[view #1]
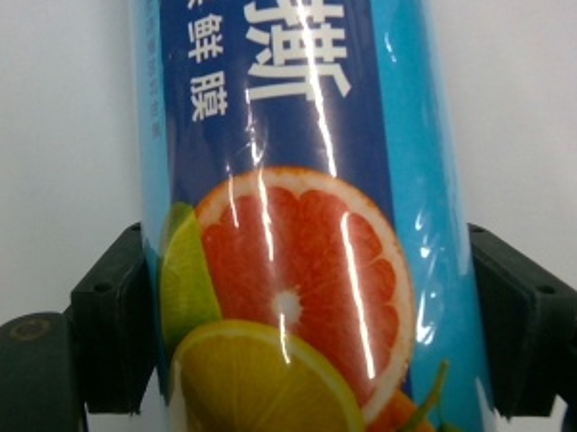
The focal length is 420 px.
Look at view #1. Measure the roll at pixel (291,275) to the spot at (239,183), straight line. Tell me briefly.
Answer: Just about 0.6 inches.
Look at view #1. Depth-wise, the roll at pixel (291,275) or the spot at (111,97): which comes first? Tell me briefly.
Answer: Looks like the roll at pixel (291,275).
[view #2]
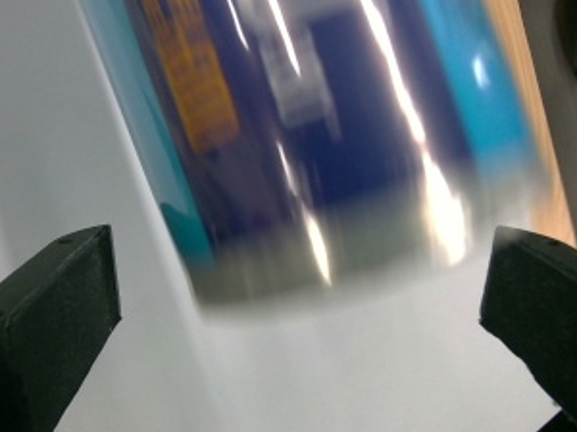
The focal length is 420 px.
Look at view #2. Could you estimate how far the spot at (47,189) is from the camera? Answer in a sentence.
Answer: The depth is 7.2 inches.
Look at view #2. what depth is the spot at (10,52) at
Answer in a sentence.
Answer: It's roughly 7.1 inches from the lens.
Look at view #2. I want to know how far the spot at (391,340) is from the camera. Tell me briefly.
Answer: Somewhere near 10.9 inches.
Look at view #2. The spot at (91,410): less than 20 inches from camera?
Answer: yep
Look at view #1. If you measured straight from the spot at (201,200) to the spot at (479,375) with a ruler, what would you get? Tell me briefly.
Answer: Approximately 2.0 inches.
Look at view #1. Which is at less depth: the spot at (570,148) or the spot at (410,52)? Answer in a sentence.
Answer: That's the spot at (410,52).
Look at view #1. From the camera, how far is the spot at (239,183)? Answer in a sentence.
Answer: The camera is 2.4 inches from the spot at (239,183).
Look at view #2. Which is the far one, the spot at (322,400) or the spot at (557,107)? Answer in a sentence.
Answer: The farther one is the spot at (557,107).
